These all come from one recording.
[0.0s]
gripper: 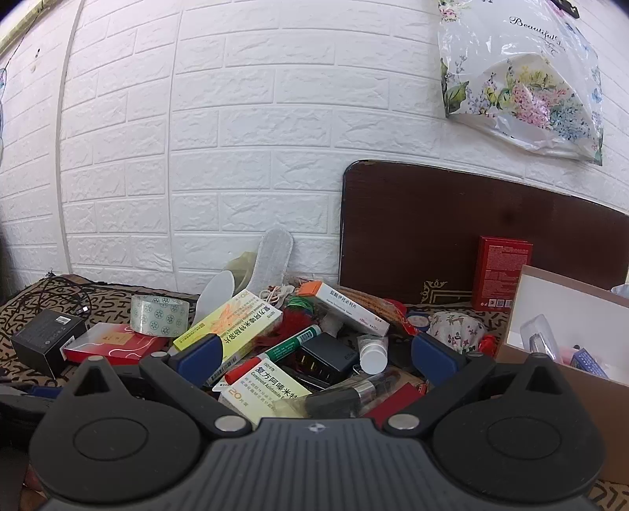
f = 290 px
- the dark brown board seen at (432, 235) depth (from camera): 44.8 cm
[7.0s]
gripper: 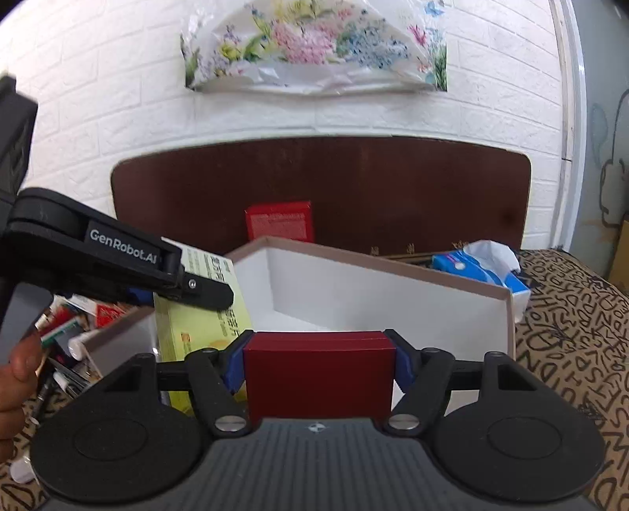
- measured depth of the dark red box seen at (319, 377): 10.0 cm
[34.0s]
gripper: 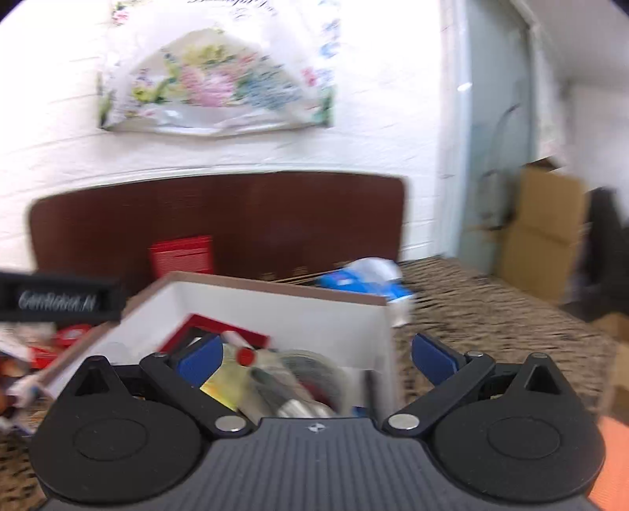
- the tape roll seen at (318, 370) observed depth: 22.5 cm
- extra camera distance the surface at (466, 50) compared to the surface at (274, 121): 18.7 cm
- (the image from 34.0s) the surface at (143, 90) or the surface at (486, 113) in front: The surface at (143, 90)
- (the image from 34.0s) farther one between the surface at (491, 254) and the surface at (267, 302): The surface at (491, 254)
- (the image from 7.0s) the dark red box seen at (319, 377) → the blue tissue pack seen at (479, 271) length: 31.1 cm
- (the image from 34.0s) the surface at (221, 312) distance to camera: 35.5 cm
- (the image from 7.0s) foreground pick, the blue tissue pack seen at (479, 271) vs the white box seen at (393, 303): The white box
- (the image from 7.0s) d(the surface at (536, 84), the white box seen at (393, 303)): 62.1 cm
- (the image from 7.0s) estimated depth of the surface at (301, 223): 40.4 cm
